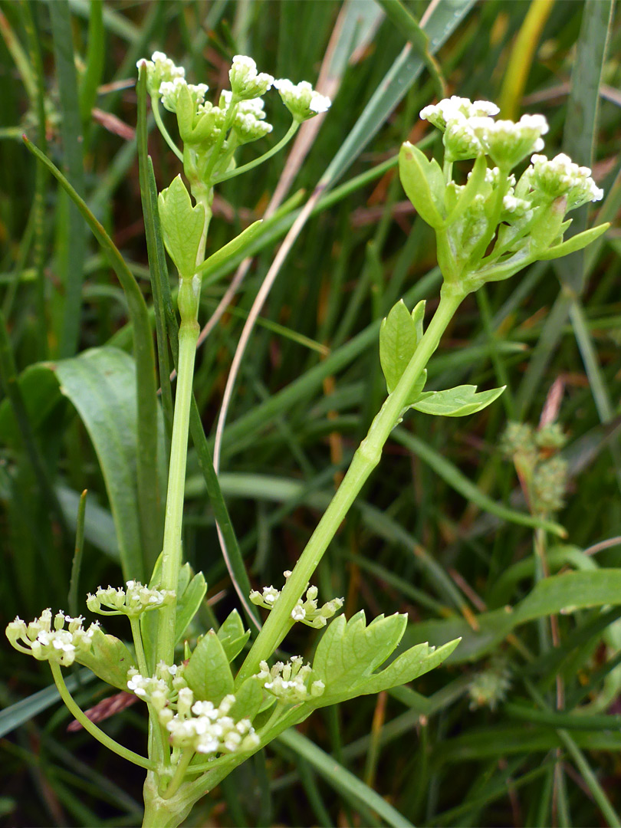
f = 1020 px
**Find the depth of the umbel of white flowers located at [495, 193]. Answer in a sentence.**
Along the camera's viewing axis, the umbel of white flowers located at [495, 193] is 5.4in out.

**Looking at this photo, what's the depth of the spot at [461, 708]? Answer in a sentence.**
The z-distance from the camera to the spot at [461, 708] is 10.9in.

**What's the distance from my viewpoint to the thick green stem located at [179, 445]? Answer in a sentence.**
From the lens, the thick green stem located at [179, 445] is about 5.9in away.

**The green leaflet located at [183, 607] from the thick green stem located at [179, 445], distance? Answer in a sentence.**
The vector from the green leaflet located at [183, 607] to the thick green stem located at [179, 445] has a length of 1.1in.

